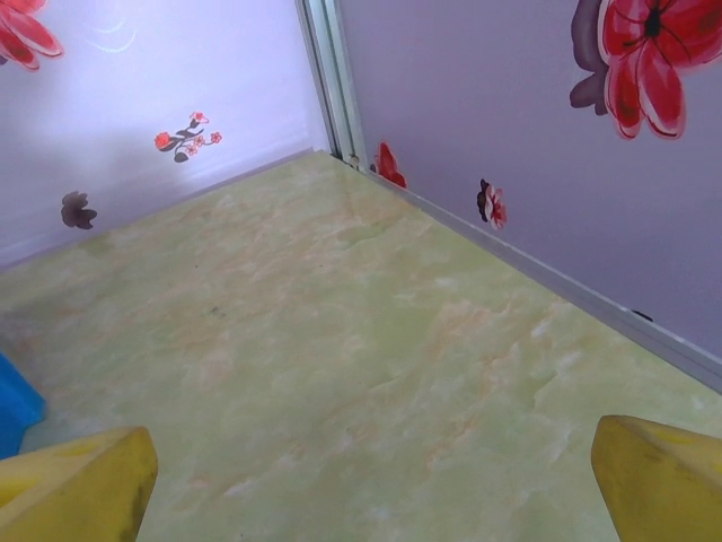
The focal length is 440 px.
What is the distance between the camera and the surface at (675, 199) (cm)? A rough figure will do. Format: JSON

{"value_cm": 25}

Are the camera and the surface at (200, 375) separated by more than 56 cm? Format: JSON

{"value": false}

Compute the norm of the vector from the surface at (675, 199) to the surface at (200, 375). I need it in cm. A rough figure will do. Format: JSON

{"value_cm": 30}

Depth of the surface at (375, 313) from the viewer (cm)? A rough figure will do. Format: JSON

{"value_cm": 29}

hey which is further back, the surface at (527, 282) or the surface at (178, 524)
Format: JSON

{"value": "surface at (527, 282)"}

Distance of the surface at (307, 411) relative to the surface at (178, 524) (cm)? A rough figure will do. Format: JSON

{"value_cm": 8}

